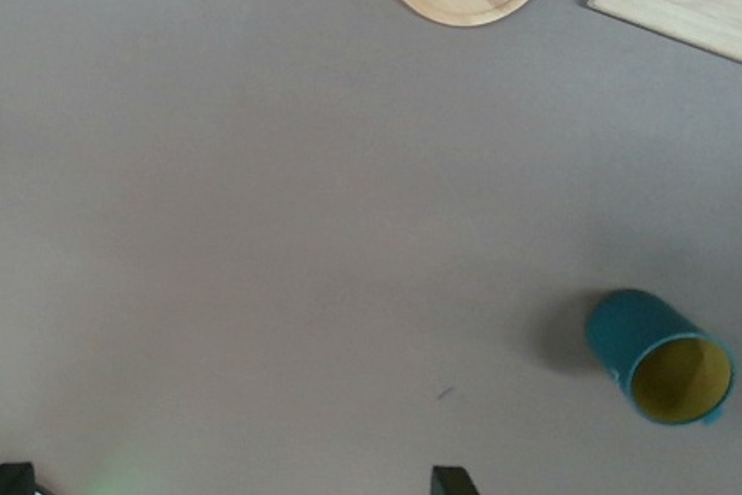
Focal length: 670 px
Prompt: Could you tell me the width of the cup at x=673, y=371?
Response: Something like 7.8 centimeters.

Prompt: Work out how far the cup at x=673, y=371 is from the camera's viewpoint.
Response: It's about 56.2 centimeters away.

